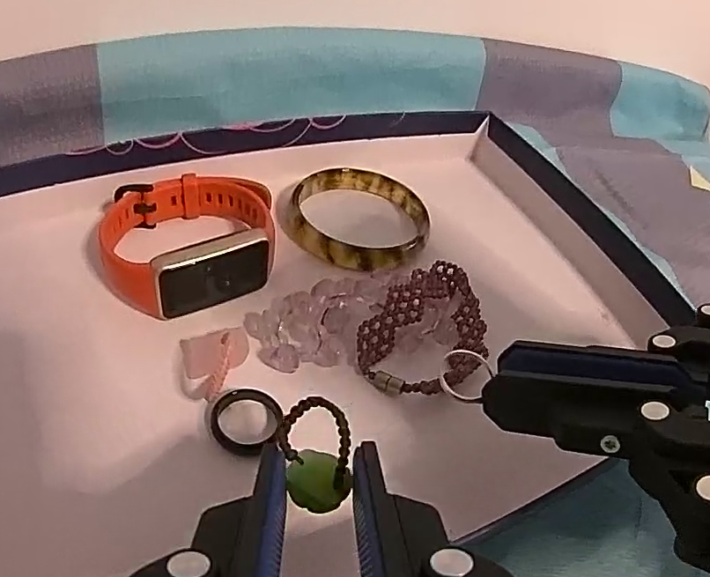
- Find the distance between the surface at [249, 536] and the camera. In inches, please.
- 3.3 inches
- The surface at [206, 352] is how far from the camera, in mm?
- 170 millimeters
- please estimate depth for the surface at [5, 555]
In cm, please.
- 11.0 centimeters
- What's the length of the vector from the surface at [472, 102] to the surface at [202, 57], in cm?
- 19.2 centimeters
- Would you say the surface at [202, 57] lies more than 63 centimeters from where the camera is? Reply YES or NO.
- NO
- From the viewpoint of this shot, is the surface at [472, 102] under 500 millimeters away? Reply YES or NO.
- YES
